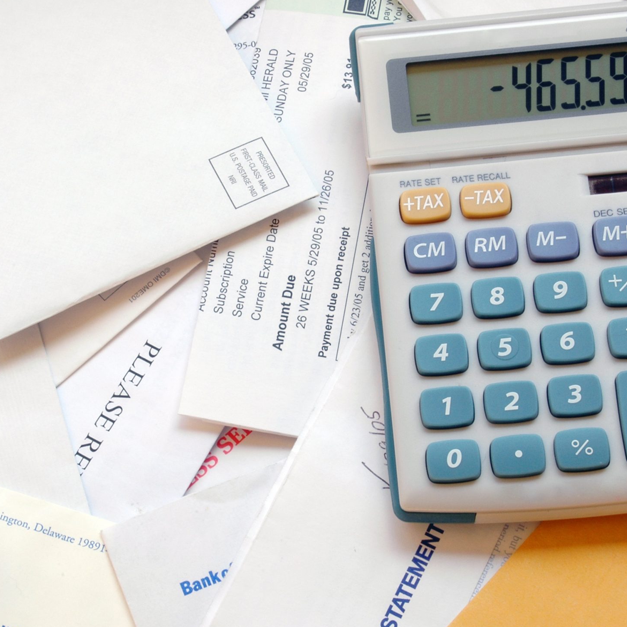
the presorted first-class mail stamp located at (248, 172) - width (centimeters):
2.0
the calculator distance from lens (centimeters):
24.6
